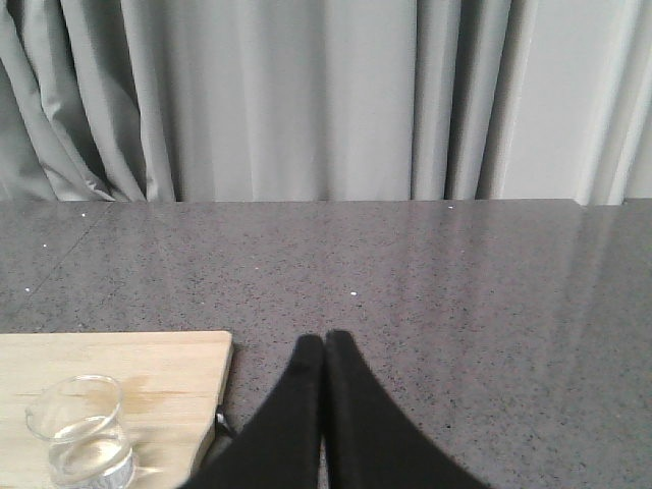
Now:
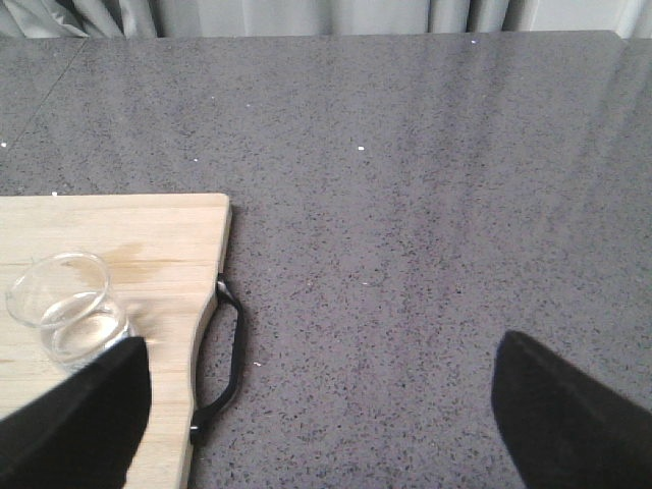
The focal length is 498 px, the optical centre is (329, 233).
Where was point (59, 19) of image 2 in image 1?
[91, 186]
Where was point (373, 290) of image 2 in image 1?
hidden
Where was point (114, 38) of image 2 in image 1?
[137, 201]
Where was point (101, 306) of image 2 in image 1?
[108, 430]
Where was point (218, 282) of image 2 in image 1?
[217, 414]
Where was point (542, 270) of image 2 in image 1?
[526, 406]
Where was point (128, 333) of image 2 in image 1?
[130, 461]
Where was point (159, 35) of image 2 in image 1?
[177, 199]
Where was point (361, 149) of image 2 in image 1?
[353, 294]
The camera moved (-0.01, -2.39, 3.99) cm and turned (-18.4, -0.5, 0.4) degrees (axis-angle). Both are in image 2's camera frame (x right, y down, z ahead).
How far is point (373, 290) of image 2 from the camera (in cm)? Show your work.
In image 1: hidden, so can't triangulate
Depth by eye ≈ 35.2 cm
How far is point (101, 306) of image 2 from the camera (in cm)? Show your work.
In image 1: (108, 430)
Lens distortion: small
With the camera's turn undone = (108, 430) rotated by (18.4, 0.5, -0.4) degrees = (129, 262)
Parallax in y = 262 − 306 = -44 px
Pixels from centre = 262 − 233 = 29 px
Depth = (focal length × move down − pixels from centre × move ahead) / parallax = (498 × (-2.39) − 29 × 3.99) / (-44) = (-1190.22 − 115.71) / (-44) = -1305.93 / (-44) = 29.7 cm
